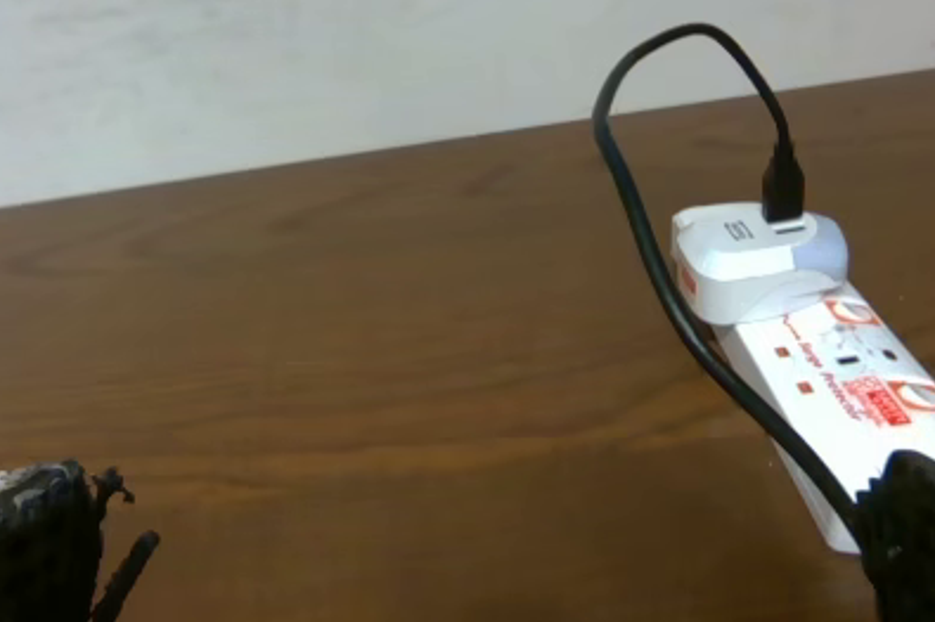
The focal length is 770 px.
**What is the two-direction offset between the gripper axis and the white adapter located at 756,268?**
The in-plane displacement from the gripper axis to the white adapter located at 756,268 amounts to 12.0 cm right and 6.9 cm down.

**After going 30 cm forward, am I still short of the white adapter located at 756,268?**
no

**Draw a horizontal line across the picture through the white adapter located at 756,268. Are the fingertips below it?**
Yes.

